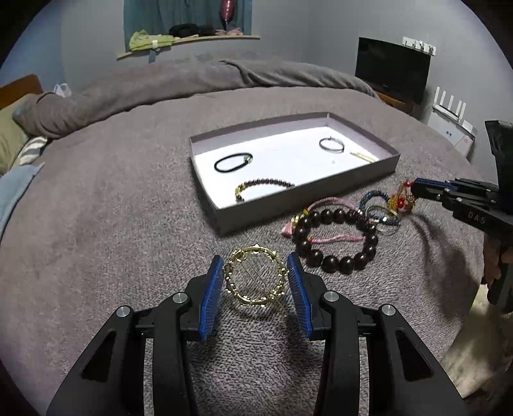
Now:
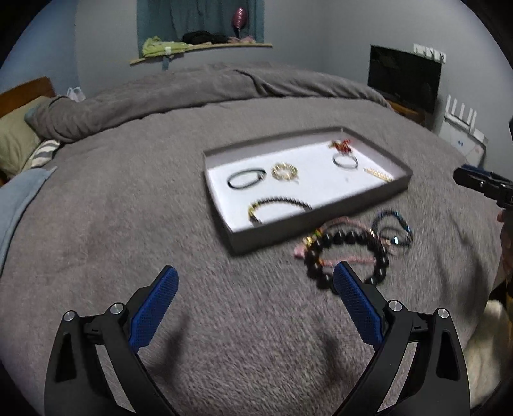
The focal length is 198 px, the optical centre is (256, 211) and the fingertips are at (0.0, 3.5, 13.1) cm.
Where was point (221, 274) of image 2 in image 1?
[208, 254]
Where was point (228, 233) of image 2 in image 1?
[215, 213]
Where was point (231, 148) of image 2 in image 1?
[218, 134]
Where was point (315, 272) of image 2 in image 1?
[304, 250]
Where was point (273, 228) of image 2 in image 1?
[259, 206]
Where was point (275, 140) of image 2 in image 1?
[261, 125]
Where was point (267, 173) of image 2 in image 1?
[254, 157]
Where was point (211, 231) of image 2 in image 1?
[198, 212]
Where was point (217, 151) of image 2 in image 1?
[204, 137]
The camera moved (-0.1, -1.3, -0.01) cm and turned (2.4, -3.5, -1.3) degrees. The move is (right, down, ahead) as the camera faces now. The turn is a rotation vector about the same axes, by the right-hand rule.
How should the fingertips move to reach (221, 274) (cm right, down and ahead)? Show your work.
Match in image 1: (208, 254)
Lens distortion: too large to triangulate
Depth by eye ≈ 17.3 cm
Right of the camera ≈ -3.2 cm
Down from the camera ≈ 5.8 cm
Offset = (right, down, depth) - fingertips = (-3.2, 5.8, 17.3) - (0.0, 3.5, 13.1) = (-3.2, 2.3, 4.2) cm
Would the fingertips close on that exact spot? no
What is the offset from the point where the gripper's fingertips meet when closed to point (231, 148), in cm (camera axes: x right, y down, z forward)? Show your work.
Match in image 1: (218, 134)
Lens distortion: small
With the camera's turn undone = (218, 134) rotated by (-2.4, 3.5, 1.3) degrees = (233, 143)
Parallax in y = 143 - 148 = -5 px, too small to triangulate
Depth by eye ≈ 31.7 cm
Right of the camera ≈ -4.1 cm
Down from the camera ≈ -10.5 cm
Offset = (right, down, depth) - fingertips = (-4.1, -10.5, 31.7) - (0.0, 3.5, 13.1) = (-4.1, -14.0, 18.6) cm
Would the fingertips close on that exact spot? no
